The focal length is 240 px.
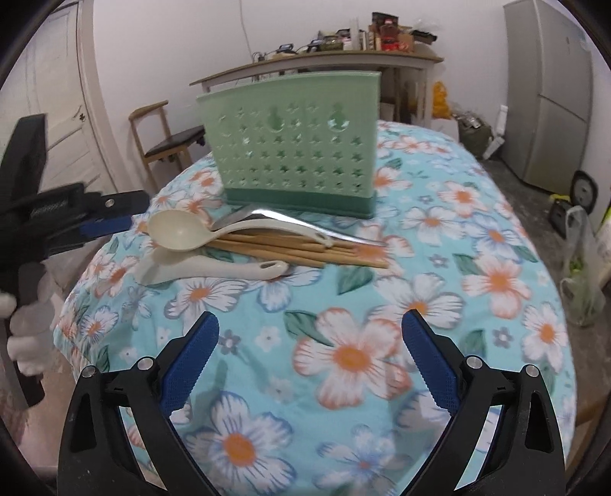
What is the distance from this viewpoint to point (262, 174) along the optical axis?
22.8cm

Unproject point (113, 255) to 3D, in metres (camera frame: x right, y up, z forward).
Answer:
(-0.253, -0.006, 0.218)

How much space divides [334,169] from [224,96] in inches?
5.06

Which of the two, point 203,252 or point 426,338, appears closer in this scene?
point 426,338

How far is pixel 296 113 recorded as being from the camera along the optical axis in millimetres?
174

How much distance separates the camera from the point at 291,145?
19.6cm

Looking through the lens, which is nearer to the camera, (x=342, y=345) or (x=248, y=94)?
(x=342, y=345)

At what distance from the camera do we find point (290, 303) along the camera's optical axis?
0.506 ft

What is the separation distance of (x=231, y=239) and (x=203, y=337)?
0.125 meters

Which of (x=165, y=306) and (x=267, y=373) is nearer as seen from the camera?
(x=267, y=373)

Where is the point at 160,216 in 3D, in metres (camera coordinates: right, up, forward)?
(-0.141, 0.033, 0.184)

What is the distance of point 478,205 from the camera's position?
20.9cm

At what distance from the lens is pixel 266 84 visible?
6.28 inches

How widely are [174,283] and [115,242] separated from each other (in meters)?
0.161

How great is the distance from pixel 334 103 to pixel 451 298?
17.1 centimetres

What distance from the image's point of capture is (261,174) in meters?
0.228

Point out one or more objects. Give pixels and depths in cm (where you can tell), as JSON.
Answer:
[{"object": "door", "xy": [60, 76]}, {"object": "metal spoon", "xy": [298, 221], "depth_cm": 19.9}, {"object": "floral tablecloth", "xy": [420, 275], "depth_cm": 16.0}, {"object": "flat cream rice paddle", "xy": [214, 269], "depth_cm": 18.3}, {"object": "cream ladle", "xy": [180, 231], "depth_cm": 19.5}, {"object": "green perforated utensil holder", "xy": [294, 153], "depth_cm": 20.2}]

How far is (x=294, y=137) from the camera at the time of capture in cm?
19.1
